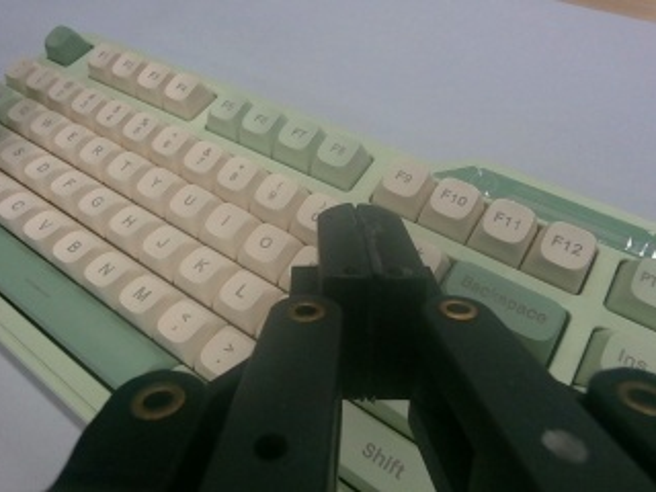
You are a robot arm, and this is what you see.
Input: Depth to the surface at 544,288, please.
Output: Close to 5.4 inches.
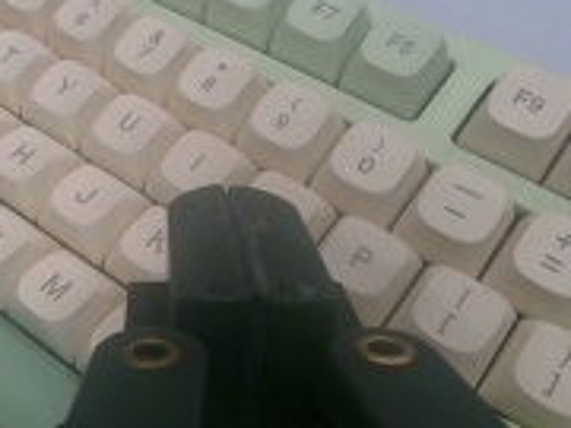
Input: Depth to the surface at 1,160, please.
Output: Close to 5.5 inches.
